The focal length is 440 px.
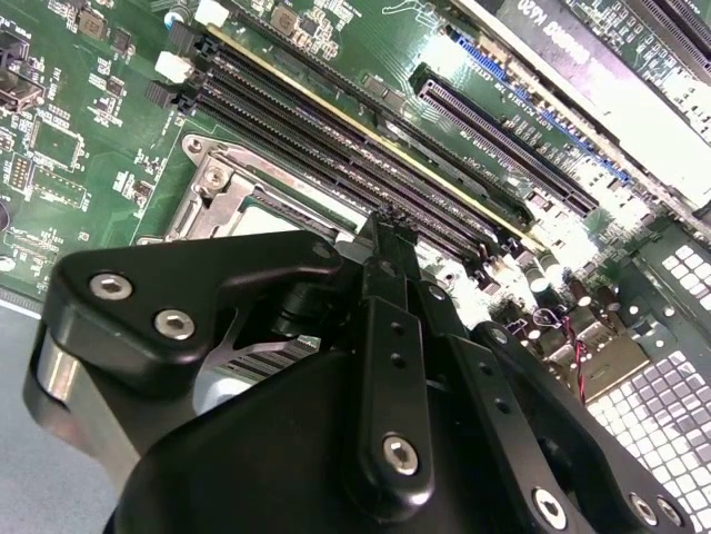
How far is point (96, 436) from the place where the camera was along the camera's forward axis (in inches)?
2.73

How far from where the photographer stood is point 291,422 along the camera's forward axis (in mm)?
69

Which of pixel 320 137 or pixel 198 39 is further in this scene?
pixel 320 137

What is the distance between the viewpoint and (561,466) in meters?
0.092

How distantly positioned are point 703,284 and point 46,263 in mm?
283

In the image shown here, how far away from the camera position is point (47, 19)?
144 millimetres

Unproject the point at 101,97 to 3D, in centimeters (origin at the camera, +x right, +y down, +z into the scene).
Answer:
(-9.2, -6.1, 15.9)

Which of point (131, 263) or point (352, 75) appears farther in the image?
point (352, 75)

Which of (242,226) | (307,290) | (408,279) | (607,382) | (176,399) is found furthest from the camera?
(607,382)

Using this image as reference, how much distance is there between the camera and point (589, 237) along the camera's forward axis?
0.649 ft

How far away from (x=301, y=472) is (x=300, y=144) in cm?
13.2

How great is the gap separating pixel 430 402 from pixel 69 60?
0.164m

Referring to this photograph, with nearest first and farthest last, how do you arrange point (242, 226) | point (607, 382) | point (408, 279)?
point (408, 279), point (242, 226), point (607, 382)

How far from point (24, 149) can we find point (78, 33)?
5.4 cm

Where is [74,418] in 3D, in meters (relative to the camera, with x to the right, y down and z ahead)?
(-0.048, 0.027, 0.075)

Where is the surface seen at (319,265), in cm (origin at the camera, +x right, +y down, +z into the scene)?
(-0.8, 0.0, 10.7)

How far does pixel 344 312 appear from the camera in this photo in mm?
114

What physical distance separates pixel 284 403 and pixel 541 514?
42mm

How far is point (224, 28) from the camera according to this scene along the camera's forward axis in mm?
128

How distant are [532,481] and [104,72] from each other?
17.6 centimetres

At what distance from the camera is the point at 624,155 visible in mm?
102

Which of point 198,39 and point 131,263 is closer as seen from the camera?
point 131,263

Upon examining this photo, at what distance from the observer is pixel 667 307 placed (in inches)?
7.62
